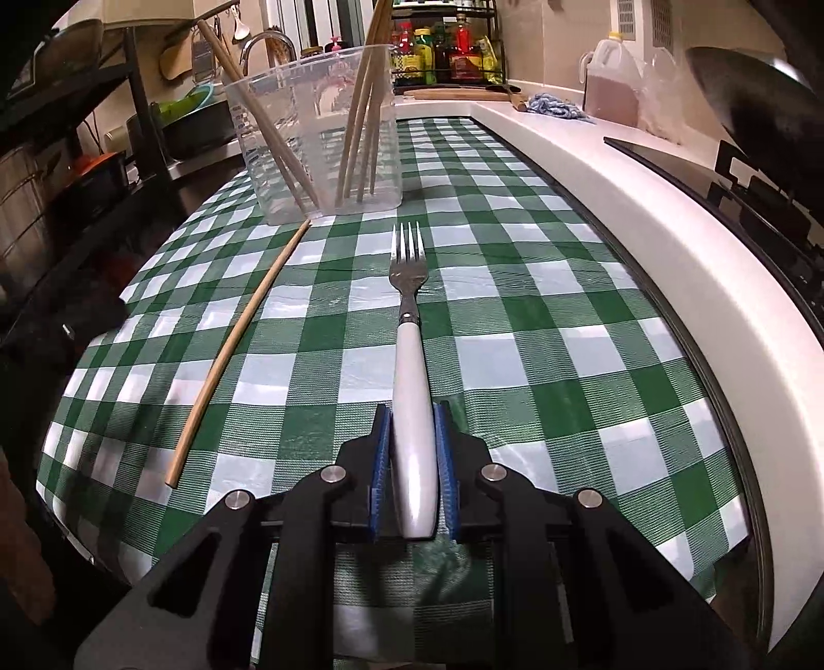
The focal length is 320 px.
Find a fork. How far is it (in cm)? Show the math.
Position in the image: (410, 356)
Edges: (393, 382), (428, 380)
Size in pixels = √((428 − 393)² + (382 − 380)²) = 35 px
Actual size ≈ 1.5 cm
Distance = focal length × actual size ÷ size in pixels = 320 × 1.5 ÷ 35 = 13.7 cm
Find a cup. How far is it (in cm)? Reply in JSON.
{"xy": [320, 139], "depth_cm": 22.2}
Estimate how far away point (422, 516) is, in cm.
9.2
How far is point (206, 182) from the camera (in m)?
0.645
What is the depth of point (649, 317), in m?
0.156
